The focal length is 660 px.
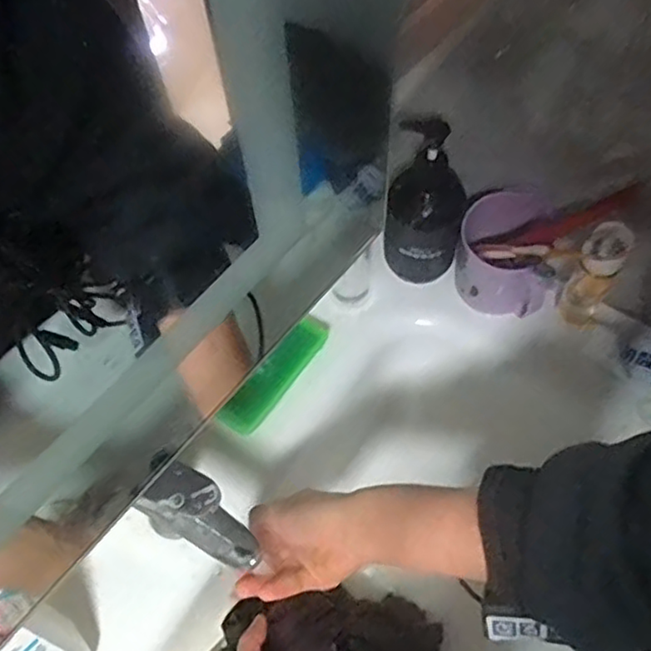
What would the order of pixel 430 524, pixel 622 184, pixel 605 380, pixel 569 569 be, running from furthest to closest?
pixel 605 380 > pixel 622 184 > pixel 430 524 > pixel 569 569

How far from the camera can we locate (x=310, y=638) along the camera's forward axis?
1.858 ft

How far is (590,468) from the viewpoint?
0.39 meters

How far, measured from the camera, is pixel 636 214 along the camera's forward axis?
579 mm

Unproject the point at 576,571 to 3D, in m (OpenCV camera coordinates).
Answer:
(0.138, 0.135, 0.366)

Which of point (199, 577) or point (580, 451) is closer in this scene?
point (580, 451)

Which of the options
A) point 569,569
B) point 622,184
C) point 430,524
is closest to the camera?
point 569,569

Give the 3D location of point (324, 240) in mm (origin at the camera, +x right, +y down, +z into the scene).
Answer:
(-1, -94, 733)

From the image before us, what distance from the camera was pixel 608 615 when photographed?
0.36 m

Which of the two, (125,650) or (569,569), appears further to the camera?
(125,650)

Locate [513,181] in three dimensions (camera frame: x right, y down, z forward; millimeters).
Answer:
(184, -142, 652)

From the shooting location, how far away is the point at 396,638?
63.4cm

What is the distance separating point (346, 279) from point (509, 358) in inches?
7.25

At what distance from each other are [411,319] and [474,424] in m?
0.13

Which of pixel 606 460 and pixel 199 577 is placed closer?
pixel 606 460

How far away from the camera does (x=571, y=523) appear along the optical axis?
1.224ft

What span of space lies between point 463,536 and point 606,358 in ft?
0.97

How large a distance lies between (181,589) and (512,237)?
44.0 cm

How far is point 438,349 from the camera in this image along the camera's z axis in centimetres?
69.0

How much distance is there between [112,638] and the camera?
0.58 m

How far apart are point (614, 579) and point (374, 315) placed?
1.262ft

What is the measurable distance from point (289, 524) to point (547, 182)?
39.4 centimetres

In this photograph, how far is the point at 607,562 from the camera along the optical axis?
14.12 inches
